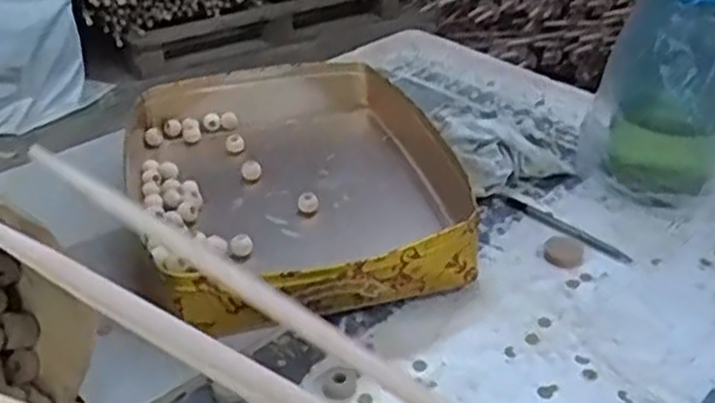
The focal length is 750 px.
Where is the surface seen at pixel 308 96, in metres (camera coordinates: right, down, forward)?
(-0.058, -0.123, 0.888)

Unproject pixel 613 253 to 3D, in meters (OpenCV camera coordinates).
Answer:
(0.232, 0.047, 0.683)

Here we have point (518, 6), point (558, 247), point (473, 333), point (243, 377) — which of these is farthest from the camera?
point (518, 6)

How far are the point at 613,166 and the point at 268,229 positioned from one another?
33.5cm

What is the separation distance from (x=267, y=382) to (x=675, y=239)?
0.520 meters

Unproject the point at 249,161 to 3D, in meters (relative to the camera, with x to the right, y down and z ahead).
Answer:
(-0.110, -0.041, 0.770)

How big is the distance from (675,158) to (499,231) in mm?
177

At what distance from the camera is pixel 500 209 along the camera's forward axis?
0.752 metres

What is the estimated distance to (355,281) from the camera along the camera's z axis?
23.34 inches

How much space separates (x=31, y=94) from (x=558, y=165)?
1.732m

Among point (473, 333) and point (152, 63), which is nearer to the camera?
point (473, 333)

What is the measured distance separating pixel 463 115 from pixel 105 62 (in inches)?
69.29

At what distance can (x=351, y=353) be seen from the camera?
33.0 centimetres

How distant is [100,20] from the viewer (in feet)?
7.291

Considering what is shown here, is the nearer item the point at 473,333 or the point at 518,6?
the point at 473,333

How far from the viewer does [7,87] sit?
2.025 meters

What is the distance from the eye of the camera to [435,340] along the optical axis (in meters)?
0.607

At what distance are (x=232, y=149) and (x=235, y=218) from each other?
12.9cm

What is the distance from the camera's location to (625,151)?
2.416 feet

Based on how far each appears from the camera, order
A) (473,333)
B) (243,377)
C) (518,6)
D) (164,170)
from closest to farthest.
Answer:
1. (243,377)
2. (473,333)
3. (164,170)
4. (518,6)

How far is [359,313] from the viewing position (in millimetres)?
627

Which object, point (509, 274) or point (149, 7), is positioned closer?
point (509, 274)

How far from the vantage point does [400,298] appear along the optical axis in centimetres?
62.9
